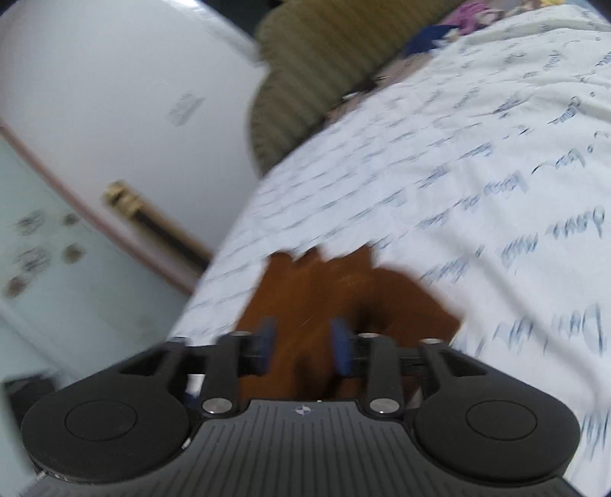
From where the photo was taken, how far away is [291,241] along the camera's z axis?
453mm

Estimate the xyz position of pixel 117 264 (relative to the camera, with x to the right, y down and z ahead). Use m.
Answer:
(-0.922, 0.039, 1.180)

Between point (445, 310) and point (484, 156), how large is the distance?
167 mm

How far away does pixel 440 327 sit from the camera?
0.16 m

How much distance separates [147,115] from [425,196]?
134.9 cm

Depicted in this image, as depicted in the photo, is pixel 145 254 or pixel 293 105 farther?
pixel 145 254

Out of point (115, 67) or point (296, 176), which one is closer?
point (296, 176)

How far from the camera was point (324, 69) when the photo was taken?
1085mm

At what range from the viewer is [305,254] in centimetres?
36.6

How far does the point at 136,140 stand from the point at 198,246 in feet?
2.08

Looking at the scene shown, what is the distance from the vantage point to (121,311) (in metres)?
1.00

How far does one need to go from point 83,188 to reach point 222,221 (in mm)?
837

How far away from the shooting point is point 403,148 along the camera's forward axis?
36.1cm

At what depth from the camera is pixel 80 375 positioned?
646mm

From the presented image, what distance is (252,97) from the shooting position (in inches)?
45.16

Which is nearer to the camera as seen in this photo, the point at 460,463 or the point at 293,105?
the point at 460,463

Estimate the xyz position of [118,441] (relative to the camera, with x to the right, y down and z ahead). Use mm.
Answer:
(-37, 37, 38)

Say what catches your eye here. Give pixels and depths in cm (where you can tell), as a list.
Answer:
- gold handle (129, 202): 104.2 cm
- brown garment (343, 290)
